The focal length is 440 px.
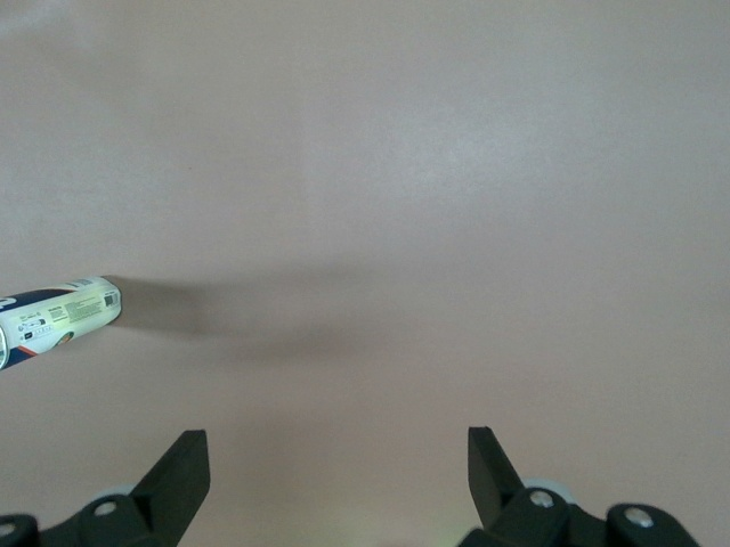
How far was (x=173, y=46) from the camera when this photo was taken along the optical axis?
58.1cm

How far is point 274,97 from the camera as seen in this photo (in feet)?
1.927

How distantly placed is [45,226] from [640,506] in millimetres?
754

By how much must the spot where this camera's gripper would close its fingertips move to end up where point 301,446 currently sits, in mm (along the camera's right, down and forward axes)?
(-90, 201, 506)

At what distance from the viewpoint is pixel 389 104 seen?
58.4 centimetres

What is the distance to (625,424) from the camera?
0.646 metres

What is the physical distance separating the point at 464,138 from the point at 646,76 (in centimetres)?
24.4

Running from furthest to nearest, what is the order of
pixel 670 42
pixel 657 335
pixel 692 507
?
pixel 692 507
pixel 657 335
pixel 670 42

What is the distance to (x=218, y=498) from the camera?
69.0 centimetres

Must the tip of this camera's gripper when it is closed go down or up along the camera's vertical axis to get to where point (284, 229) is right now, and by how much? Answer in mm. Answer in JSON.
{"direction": "up", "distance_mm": 123}

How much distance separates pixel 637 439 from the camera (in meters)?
0.649

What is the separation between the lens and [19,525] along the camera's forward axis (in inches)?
3.80

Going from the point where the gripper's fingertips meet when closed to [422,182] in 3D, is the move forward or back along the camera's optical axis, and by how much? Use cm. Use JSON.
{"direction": "forward", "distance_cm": 43.5}

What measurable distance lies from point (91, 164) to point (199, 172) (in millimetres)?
153

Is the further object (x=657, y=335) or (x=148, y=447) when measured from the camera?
(x=148, y=447)

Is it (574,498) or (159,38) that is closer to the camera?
(159,38)

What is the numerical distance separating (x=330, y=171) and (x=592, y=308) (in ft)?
1.357

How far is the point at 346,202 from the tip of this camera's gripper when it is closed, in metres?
0.472

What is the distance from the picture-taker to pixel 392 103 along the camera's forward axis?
583 mm

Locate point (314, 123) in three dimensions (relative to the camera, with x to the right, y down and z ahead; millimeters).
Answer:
(-72, -204, 591)

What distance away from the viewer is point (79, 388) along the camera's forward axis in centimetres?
66.8

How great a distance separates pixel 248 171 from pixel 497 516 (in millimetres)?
571

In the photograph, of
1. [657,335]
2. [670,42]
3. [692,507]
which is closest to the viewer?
[670,42]

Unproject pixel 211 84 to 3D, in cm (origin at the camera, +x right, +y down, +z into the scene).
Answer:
(-20.9, -25.5, 58.7)

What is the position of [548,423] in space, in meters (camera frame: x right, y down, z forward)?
(0.267, 0.220, 0.650)

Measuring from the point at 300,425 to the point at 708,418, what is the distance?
23.66 inches
